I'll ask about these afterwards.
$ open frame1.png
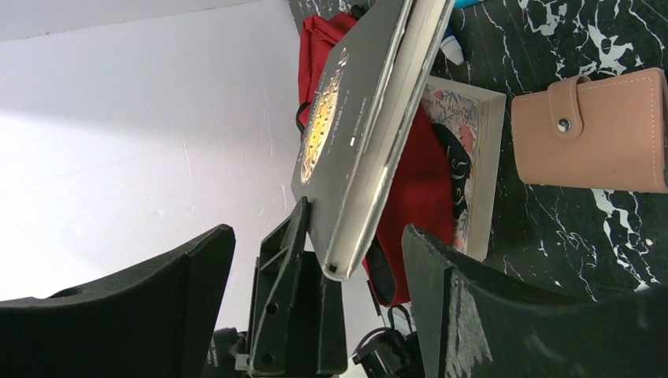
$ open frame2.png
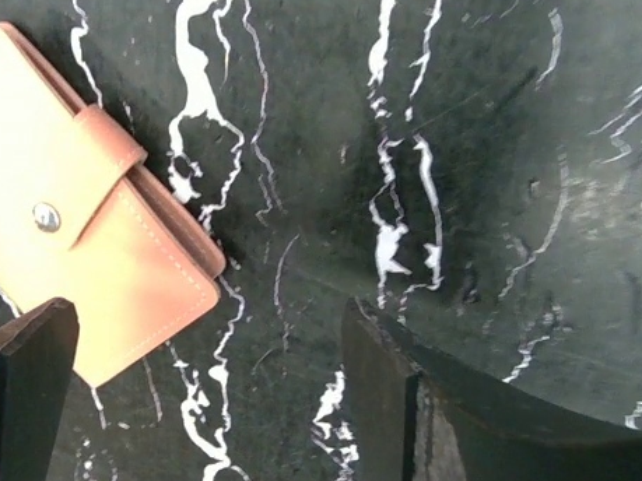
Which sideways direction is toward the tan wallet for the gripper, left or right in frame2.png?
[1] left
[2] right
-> [1]
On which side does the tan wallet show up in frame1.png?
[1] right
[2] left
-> [1]
